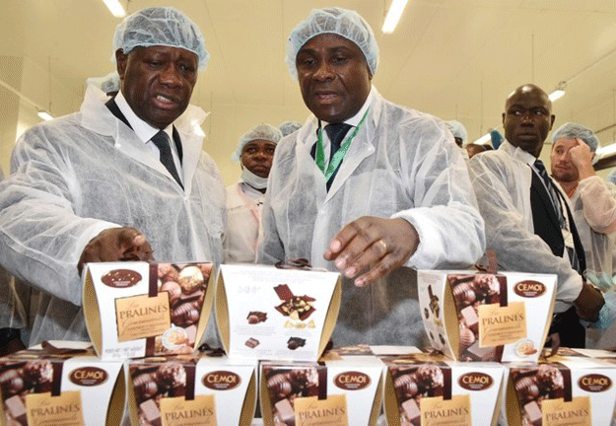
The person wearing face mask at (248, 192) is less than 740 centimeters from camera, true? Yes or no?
yes
